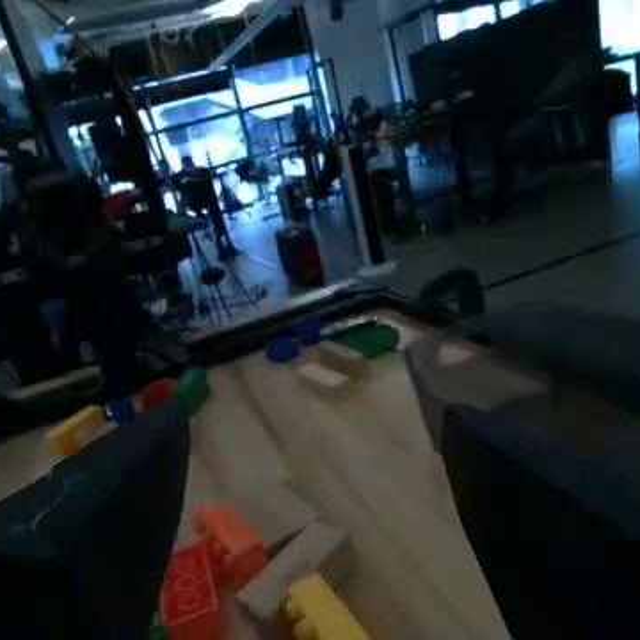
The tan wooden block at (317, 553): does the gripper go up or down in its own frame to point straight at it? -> Down.
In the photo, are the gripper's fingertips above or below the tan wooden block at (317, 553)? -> Above.
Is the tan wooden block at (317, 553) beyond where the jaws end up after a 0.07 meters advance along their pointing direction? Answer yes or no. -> Yes.
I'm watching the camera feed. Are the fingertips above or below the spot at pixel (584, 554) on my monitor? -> Above.
